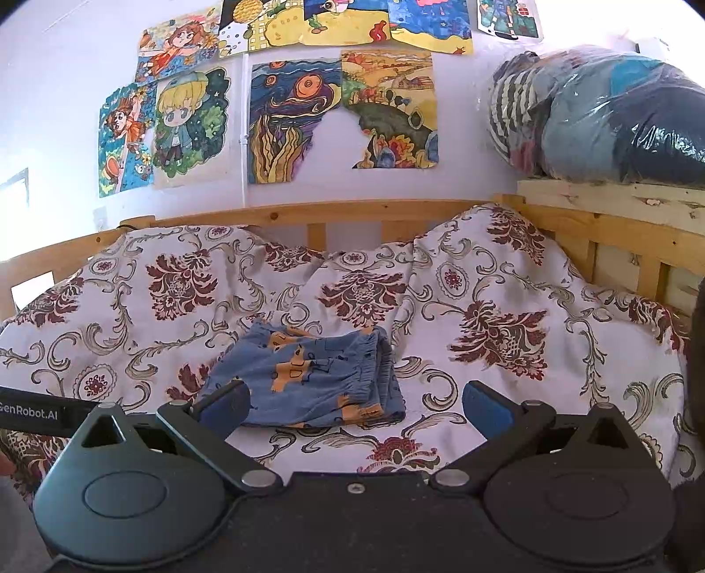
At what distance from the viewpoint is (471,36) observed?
2.316ft

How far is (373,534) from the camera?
4.3 centimetres

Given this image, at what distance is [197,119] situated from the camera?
30.28 inches

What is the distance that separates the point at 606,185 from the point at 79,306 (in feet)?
3.136

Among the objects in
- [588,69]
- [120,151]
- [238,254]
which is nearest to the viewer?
[588,69]

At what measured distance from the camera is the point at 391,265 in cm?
71.1

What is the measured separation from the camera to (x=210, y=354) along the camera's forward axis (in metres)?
0.451

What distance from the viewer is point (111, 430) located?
0.219 feet

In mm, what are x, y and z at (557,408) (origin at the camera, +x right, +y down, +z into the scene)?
(214, 110, 294)

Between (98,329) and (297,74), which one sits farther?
(297,74)

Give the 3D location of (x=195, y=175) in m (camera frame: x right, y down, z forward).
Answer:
(-0.465, -0.373, 0.819)

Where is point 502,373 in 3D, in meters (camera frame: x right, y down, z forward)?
(0.170, 0.080, 0.354)

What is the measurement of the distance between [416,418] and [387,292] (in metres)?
0.291

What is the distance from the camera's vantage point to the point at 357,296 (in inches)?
22.87

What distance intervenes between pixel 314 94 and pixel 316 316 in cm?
63.8

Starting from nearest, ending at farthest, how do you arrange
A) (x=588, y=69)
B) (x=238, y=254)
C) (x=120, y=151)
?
(x=588, y=69) → (x=238, y=254) → (x=120, y=151)

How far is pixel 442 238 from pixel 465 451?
51.1cm

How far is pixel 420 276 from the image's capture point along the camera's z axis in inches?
22.83

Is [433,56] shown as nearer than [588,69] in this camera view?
No

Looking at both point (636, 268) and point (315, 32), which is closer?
point (636, 268)

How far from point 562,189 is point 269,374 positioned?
704mm

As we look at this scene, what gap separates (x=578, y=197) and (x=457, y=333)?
1.397ft

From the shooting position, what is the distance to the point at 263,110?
77.7cm
